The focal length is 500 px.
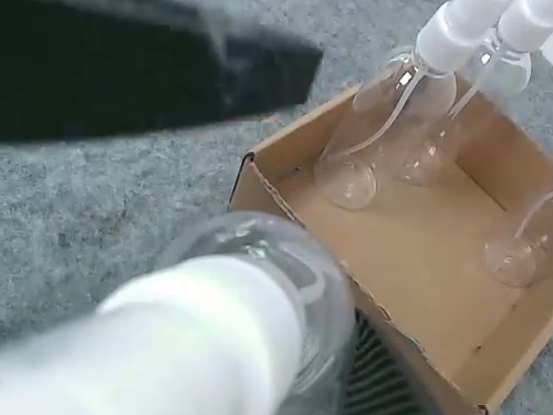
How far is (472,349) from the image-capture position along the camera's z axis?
285mm

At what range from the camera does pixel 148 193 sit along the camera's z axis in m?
0.28

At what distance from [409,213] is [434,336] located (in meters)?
0.08

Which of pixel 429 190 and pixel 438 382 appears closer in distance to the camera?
pixel 438 382

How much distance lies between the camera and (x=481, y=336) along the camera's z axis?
29.0 cm

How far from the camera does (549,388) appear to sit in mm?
283

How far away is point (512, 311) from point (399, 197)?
0.10m

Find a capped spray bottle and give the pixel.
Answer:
(216, 328)

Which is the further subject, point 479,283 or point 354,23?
point 354,23

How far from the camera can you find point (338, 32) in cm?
39.3

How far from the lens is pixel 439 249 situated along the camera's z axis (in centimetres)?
31.6

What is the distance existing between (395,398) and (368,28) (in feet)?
1.19

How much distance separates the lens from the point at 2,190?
25.9cm

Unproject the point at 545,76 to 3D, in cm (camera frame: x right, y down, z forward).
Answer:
(22.4, -10.8, 42.5)

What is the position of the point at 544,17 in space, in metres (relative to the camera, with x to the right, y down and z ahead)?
(0.115, -0.081, 0.219)

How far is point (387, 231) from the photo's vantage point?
312 millimetres

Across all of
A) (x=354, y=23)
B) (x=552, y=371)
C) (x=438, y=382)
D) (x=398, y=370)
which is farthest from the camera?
(x=354, y=23)
